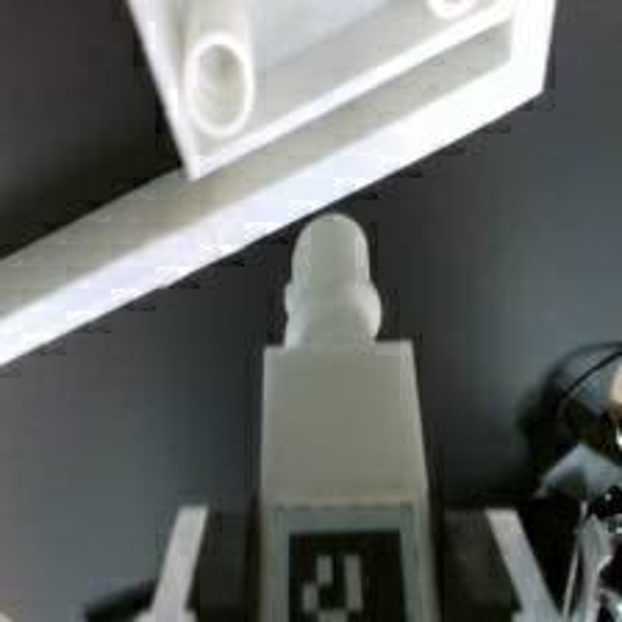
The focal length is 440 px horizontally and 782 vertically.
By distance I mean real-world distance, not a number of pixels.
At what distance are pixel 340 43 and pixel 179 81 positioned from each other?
0.274ft

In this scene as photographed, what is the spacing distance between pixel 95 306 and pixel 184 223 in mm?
65

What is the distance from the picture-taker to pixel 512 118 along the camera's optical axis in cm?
28.4

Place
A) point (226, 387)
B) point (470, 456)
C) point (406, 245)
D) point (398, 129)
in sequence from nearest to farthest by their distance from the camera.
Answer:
point (398, 129), point (406, 245), point (226, 387), point (470, 456)

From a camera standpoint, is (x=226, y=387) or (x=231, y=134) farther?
(x=226, y=387)

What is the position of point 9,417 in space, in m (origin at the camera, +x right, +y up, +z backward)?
(-0.238, -0.049, -0.342)

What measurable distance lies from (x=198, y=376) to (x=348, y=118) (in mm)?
186

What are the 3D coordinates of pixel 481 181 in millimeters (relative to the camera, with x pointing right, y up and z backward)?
(115, 49, -305)

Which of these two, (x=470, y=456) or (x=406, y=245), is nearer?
(x=406, y=245)

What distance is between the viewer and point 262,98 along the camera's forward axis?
232 millimetres

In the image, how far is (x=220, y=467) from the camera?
42.5cm

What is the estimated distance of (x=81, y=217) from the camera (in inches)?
10.55

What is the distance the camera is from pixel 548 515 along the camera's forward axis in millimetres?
540

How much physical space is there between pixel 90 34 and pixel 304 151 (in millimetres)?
112

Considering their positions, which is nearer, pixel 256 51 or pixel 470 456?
pixel 256 51

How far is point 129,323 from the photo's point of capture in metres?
0.317

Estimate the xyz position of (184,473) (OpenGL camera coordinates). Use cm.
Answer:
(-12.5, -9.0, -41.8)

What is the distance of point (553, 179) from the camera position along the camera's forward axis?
1.032ft

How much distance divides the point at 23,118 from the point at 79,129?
2.7cm

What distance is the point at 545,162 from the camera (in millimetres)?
306

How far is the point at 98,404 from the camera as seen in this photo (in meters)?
0.353

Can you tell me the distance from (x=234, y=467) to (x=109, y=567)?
0.172m

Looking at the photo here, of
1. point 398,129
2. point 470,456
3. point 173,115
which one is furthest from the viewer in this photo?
point 470,456
